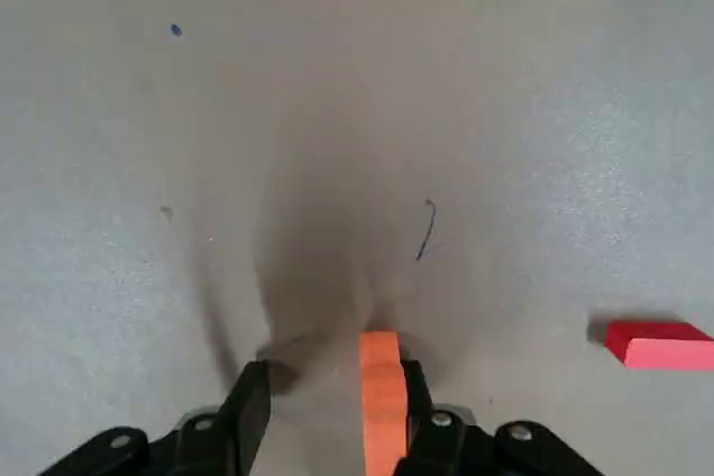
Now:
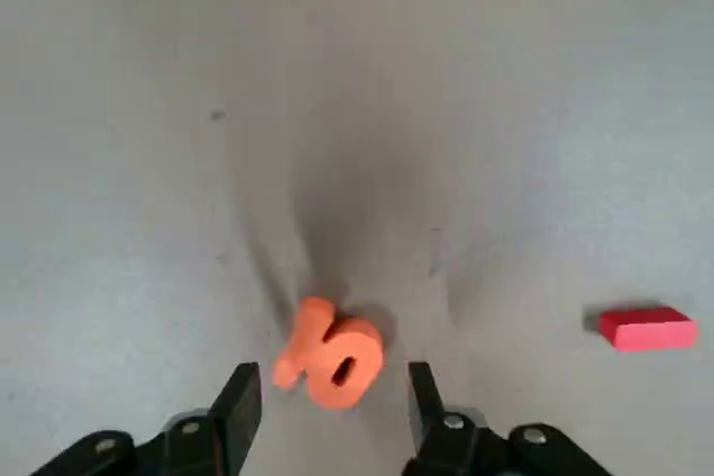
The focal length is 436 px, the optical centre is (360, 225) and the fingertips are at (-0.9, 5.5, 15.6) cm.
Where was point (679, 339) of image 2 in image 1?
[696, 359]
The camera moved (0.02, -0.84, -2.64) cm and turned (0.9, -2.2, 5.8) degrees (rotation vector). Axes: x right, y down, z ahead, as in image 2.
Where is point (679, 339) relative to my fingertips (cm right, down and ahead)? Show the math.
Same point in image 1: (696, 359)
Lens distortion: small
Corrected for the turn = (696, 359) rotated by (-0.9, 2.2, -5.8) degrees = (738, 334)
Shift in x = 738 - 679 = 59 px
Pixels from centre = 738 - 360 = 378 px
Depth = (focal length * move right - pixels from centre * move ahead) / shift = (436 * 0.02 - 378 * (-2.64)) / 59 = (8.72 - (-997.92)) / 59 = 1006.64 / 59 = 17.1 cm
Right of the camera: about 12.7 cm
Down from the camera: about 4.5 cm
From the fingertips = (right, down, depth) - fingertips = (12.7, 4.5, 17.1) - (-0.9, 5.5, 15.6) = (13.6, -1.0, 1.5) cm
Is that point where the fingertips would close? no
